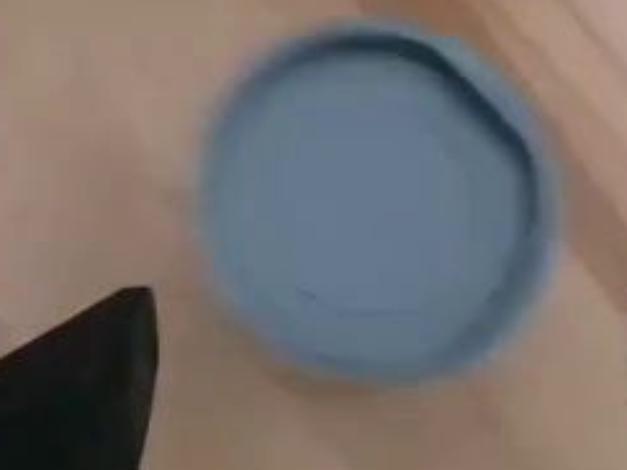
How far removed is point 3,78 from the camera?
0.194 meters

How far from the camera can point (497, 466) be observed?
18.8cm

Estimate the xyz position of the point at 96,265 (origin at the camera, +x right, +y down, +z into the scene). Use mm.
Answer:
(-48, 7, 188)

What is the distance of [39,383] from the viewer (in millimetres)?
78

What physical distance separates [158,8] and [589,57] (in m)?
0.111

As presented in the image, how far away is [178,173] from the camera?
7.64 inches

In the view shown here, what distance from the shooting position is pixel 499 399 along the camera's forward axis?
19.2cm

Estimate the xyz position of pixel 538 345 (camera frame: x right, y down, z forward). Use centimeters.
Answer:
(5.3, 2.5, 19.5)

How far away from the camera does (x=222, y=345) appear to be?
187 millimetres

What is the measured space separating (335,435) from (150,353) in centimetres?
9.0

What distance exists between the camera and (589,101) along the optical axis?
209 mm

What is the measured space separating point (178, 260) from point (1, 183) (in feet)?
0.144

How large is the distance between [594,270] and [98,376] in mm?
146

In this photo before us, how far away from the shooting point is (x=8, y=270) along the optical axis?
186 mm

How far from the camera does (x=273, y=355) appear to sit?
188 millimetres

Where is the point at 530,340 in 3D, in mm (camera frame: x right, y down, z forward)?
(51, 24, 195)

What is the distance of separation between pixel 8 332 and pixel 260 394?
0.184 feet
